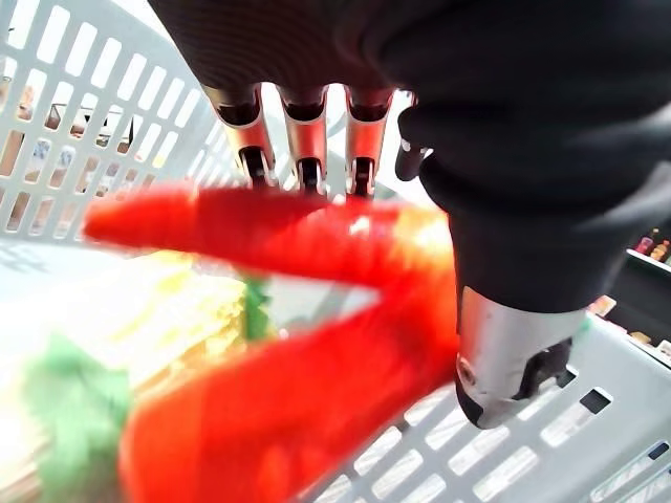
Input: Would you say the point at (62, 28) is behind the point at (426, 105), depth-wise, from the camera's view? Reply YES or NO.
Output: YES
Input: distance between the point at (62, 28) and the point at (535, 342)? Tell me briefly.
Output: Close to 305mm.
Input: Quick one: depth of the point at (24, 218)? Tell me briefly.
Output: Looks like 246mm.
Input: Which object has the greater depth, the point at (45, 486) or the point at (258, 65)? Answer in a sentence.
Output: The point at (45, 486) is the farther one.
